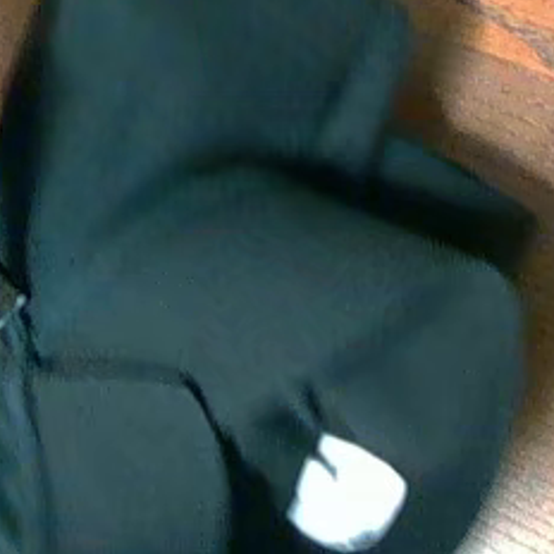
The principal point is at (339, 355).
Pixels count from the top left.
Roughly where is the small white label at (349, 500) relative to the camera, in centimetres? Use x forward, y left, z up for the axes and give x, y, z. (24.1, -0.3, -4.5)
